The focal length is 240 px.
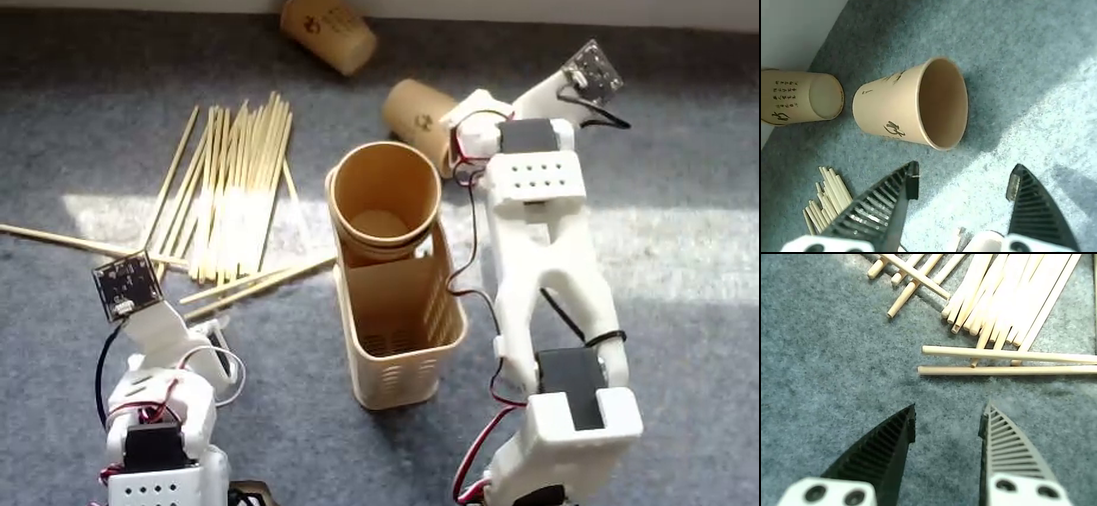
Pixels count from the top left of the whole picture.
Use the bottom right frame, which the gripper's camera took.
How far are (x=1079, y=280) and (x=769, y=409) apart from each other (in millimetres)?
284

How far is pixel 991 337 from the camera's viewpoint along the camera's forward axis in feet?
0.612

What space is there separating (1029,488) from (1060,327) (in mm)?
151

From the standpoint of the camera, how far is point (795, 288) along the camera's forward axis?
222 millimetres

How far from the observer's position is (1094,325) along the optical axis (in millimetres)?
185

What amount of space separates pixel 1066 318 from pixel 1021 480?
15.7cm

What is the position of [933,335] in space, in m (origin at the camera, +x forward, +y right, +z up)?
(0.197, 0.003, 0.037)

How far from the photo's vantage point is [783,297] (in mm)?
221

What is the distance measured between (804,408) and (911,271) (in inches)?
5.82

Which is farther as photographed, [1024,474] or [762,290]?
[762,290]

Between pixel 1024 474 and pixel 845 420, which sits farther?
pixel 845 420

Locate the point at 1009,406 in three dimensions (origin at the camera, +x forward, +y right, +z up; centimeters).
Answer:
(18.8, 6.4, -2.0)

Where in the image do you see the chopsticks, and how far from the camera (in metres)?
(1008,300), 0.192 metres

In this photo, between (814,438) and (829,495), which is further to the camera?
(814,438)

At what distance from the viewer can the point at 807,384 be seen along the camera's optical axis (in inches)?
8.09

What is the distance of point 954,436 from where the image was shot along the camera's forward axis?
182 mm

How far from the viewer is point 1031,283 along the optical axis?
0.637 ft

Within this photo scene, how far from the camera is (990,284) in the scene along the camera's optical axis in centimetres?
19.7
